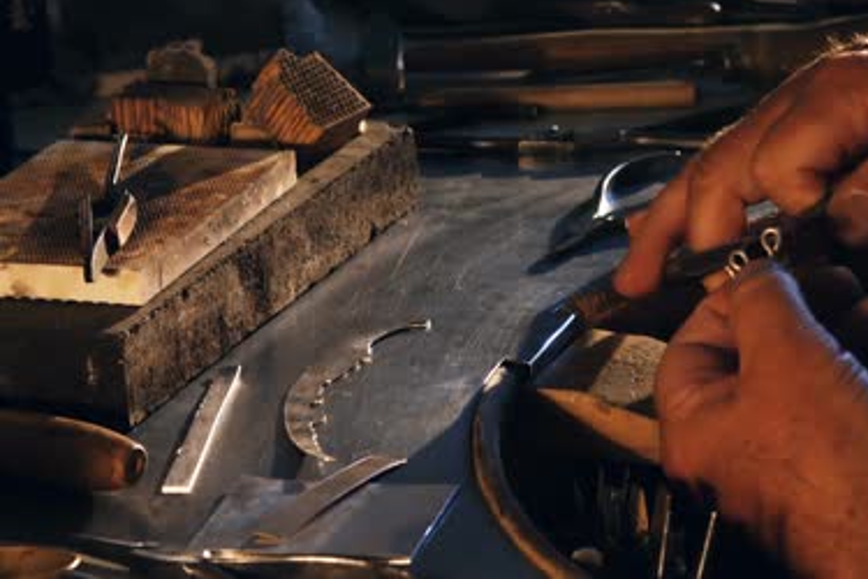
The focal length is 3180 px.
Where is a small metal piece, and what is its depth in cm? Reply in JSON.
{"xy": [318, 499], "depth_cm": 107.3}
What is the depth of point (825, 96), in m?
1.217
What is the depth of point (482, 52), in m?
1.447
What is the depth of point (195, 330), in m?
1.159
